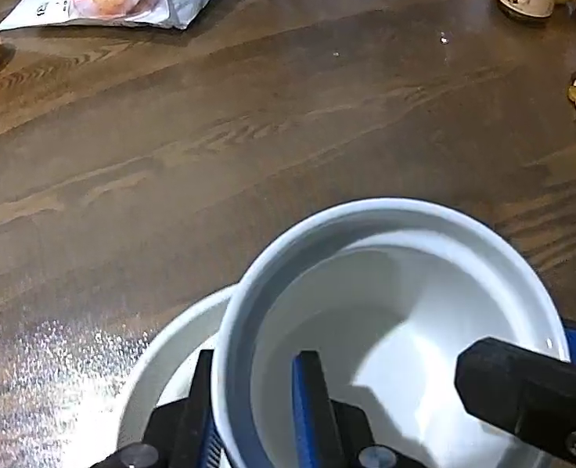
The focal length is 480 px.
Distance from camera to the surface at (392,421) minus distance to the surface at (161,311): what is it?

-103 millimeters

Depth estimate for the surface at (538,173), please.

282 millimeters

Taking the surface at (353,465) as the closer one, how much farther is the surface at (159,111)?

245 millimeters

